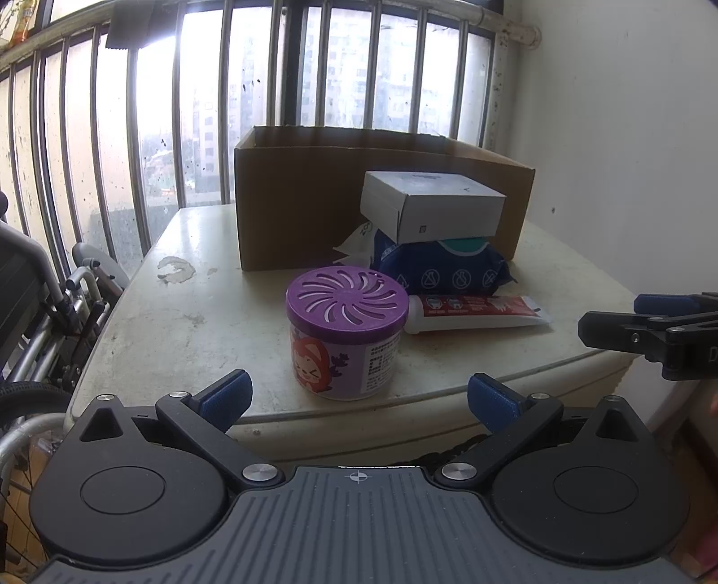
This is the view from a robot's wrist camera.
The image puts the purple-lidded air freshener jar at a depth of 15.0 centimeters.
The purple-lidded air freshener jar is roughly 5.1 centimeters across.
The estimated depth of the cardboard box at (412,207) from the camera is 19.2 centimeters.
